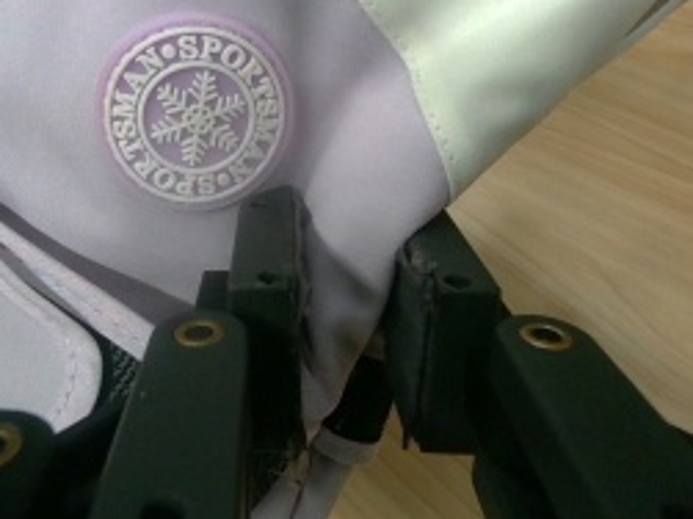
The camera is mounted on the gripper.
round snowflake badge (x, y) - 197,114
